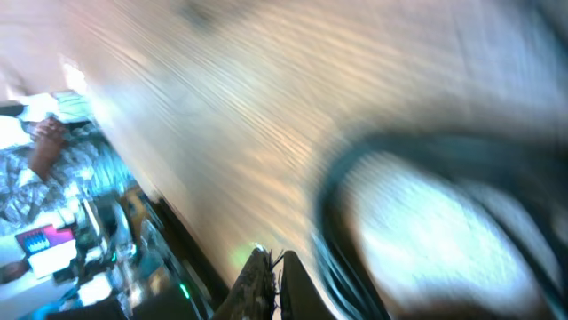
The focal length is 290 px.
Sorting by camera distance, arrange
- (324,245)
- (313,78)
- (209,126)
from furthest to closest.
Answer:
1. (209,126)
2. (324,245)
3. (313,78)

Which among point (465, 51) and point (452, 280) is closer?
point (465, 51)

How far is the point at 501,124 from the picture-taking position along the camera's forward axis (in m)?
0.080

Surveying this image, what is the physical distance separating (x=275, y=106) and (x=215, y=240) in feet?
0.616

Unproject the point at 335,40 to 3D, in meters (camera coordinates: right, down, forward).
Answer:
(0.021, -0.046, 0.112)

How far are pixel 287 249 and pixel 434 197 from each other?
11.1 centimetres

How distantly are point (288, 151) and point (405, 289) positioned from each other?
85 millimetres

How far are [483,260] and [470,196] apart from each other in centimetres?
2.4

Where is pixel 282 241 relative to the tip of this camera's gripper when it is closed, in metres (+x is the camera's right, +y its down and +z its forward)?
(0.001, 0.020, 0.097)

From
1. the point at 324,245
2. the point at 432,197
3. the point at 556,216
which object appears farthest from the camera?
the point at 324,245

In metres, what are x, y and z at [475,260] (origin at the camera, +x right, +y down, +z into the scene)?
(0.067, 0.035, 0.099)

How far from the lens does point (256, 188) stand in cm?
19.6

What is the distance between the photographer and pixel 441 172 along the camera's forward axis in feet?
0.321

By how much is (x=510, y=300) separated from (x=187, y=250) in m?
0.314

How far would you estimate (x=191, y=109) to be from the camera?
0.233m

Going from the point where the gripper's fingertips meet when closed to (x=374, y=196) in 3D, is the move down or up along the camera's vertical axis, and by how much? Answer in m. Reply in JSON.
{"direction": "up", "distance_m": 0.019}

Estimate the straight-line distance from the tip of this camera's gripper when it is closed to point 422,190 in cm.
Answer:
5.8

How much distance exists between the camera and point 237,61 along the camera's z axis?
16.4 centimetres

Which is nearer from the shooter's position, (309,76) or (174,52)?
(309,76)

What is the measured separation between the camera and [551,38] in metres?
0.068

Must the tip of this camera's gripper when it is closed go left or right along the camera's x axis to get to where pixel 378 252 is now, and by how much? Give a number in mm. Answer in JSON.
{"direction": "right", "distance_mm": 45}

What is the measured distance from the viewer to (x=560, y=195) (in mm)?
76

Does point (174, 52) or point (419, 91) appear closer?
point (419, 91)

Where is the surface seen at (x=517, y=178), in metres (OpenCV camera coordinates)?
(0.068, 0.006, 0.082)

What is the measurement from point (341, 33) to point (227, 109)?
10.1cm

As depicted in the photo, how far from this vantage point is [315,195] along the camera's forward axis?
0.151 meters

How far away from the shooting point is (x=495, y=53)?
0.076m
